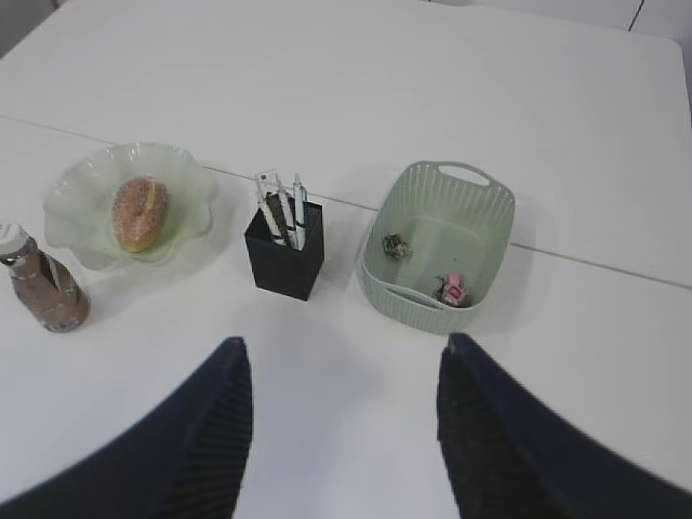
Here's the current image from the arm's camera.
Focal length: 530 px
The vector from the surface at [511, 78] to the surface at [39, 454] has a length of 89.5 centimeters.
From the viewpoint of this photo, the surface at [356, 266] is 71.1 centimeters away.
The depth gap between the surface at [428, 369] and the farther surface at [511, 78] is 33.2 centimeters.
